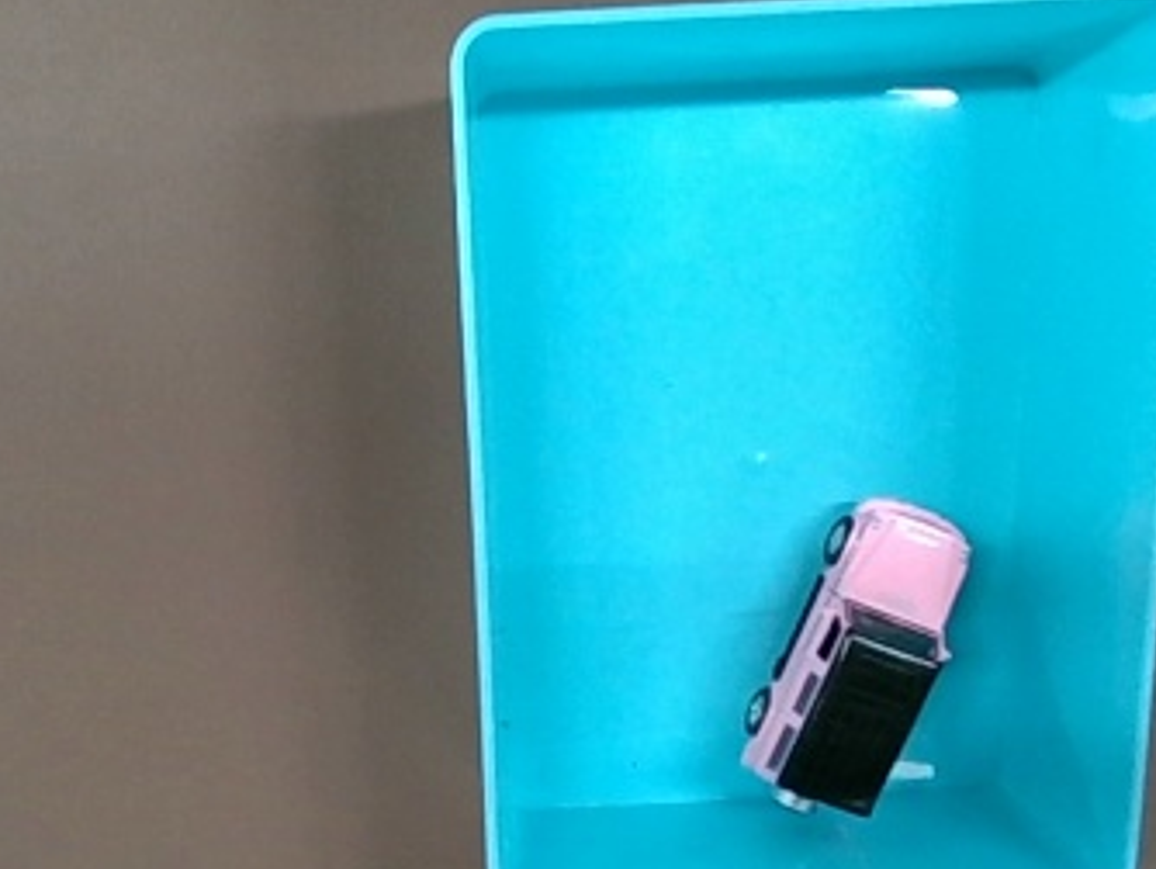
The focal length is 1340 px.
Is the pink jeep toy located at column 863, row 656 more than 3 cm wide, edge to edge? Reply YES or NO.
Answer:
YES
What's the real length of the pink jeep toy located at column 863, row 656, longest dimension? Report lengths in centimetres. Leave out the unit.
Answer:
12
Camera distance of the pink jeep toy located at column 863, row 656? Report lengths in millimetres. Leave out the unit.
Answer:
506
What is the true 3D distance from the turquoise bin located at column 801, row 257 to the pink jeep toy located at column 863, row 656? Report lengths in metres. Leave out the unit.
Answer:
0.16
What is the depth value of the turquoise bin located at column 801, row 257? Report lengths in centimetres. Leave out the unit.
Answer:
52
